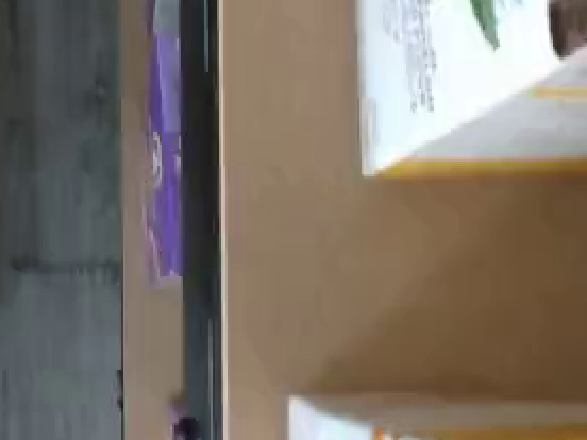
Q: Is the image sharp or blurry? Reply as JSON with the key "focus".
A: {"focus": "blurry"}
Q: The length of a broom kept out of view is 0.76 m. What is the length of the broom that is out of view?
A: 0.76 m
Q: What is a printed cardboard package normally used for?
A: It is used to hold, protect and label a product.
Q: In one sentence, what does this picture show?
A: It shows a close, sideways-looking view of brown shelf-like surfaces with partly visible white packages on the right, a purple package behind a dark strip, and a grey wood-look surface on the left.
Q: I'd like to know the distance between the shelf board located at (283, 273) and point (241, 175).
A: 0.9 in.
